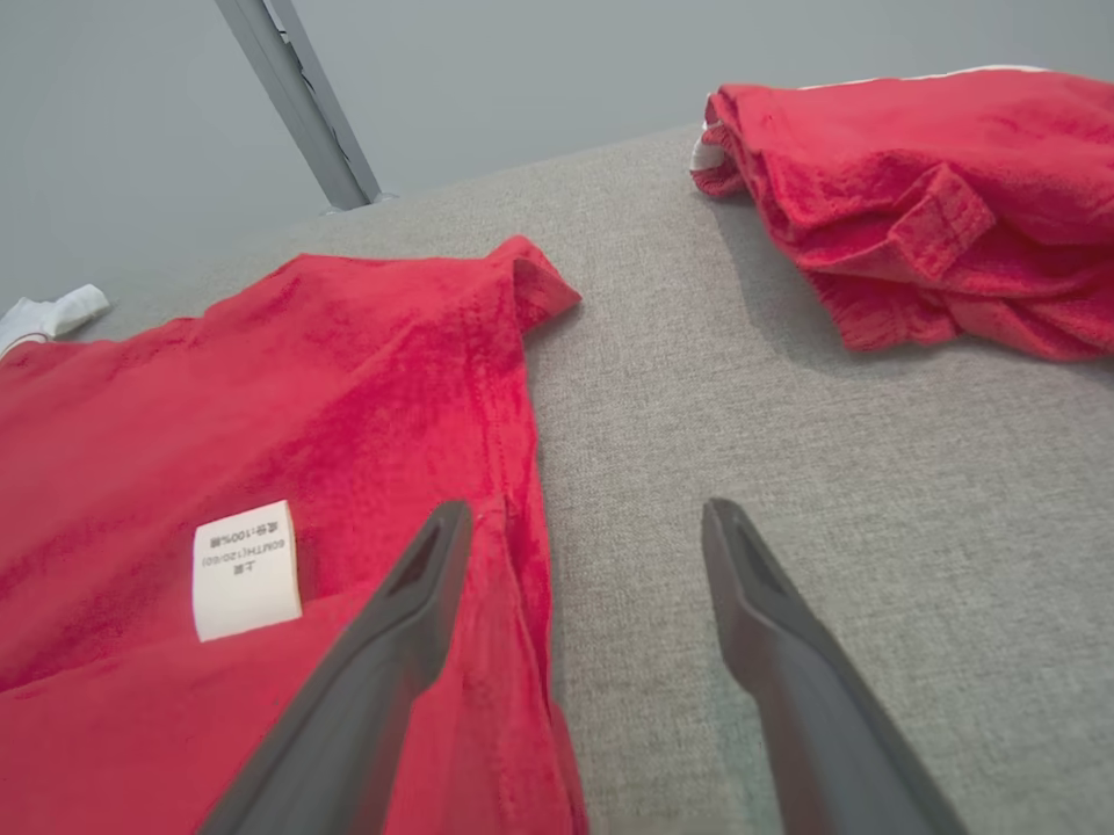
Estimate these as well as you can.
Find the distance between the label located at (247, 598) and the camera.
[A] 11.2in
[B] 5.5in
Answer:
B
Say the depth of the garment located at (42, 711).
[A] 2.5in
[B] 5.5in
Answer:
B
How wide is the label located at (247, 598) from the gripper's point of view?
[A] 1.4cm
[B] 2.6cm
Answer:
B
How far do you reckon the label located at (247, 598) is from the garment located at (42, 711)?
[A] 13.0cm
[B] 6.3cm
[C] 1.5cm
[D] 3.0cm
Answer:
B
